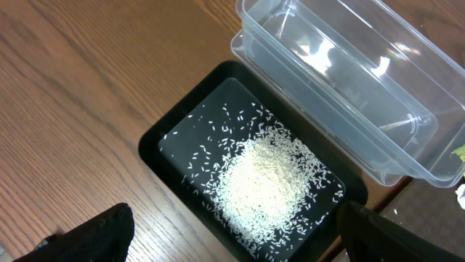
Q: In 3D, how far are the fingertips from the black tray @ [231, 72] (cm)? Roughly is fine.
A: About 29 cm.
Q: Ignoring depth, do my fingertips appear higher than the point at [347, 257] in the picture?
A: Yes.
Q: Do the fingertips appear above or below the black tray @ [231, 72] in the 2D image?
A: Below.
